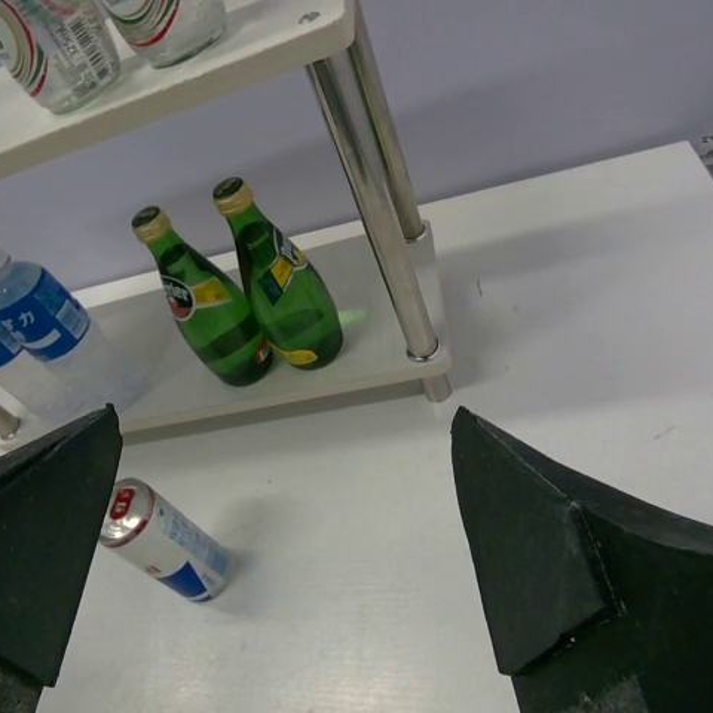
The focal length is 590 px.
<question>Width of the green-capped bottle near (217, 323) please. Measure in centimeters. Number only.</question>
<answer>5.3</answer>
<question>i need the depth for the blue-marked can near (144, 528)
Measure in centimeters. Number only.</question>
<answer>41.3</answer>
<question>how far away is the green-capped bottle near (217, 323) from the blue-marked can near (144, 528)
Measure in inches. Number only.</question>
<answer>6.9</answer>
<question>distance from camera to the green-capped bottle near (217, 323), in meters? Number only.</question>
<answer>0.496</answer>
